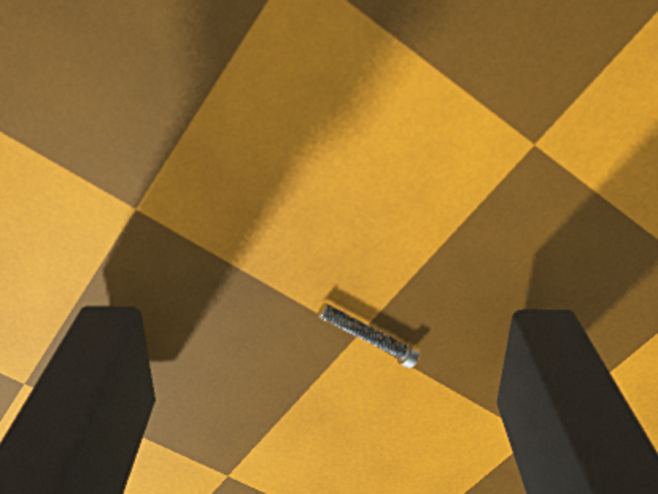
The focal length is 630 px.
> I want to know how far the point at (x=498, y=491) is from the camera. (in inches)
~5.6 inches
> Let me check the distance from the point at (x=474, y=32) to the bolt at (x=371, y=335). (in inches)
~2.1 inches
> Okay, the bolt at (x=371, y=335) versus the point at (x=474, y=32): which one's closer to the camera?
The point at (x=474, y=32)
